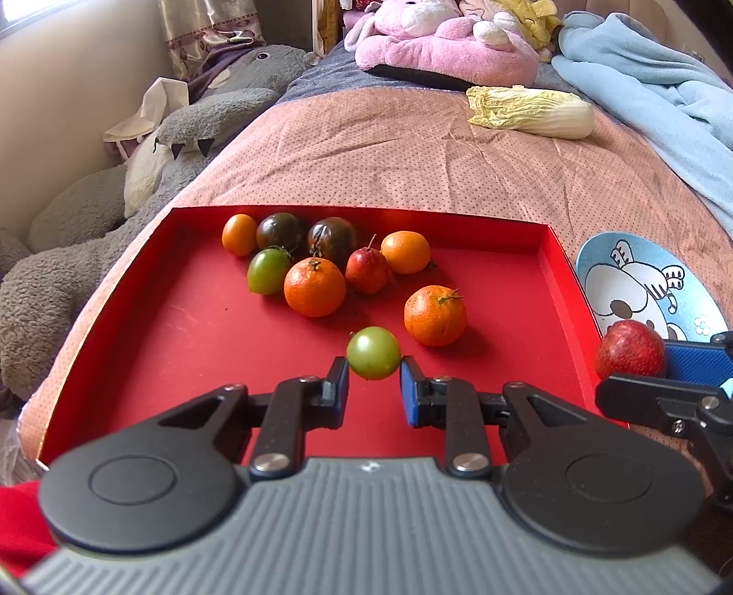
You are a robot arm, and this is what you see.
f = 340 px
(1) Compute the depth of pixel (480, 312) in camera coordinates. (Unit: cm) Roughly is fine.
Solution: Its depth is about 23 cm.
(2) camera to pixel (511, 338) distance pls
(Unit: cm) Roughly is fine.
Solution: Somewhere near 22 cm.
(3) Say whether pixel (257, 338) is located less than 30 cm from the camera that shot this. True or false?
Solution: true
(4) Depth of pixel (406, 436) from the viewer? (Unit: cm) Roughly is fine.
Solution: It's 17 cm away.
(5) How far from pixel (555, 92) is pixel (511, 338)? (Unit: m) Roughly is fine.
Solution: 0.43 m or so.
